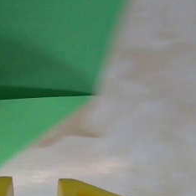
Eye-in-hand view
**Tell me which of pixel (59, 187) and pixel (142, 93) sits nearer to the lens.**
Pixel (59, 187) is in front.

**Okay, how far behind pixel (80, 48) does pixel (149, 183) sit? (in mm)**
by 37 millimeters

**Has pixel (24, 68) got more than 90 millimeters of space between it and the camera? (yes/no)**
Yes.

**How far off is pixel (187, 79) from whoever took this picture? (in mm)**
Its depth is about 174 millimeters.

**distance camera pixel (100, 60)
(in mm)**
About 151 millimeters.

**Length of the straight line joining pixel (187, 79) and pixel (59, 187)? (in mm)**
It comes to 107 millimeters.

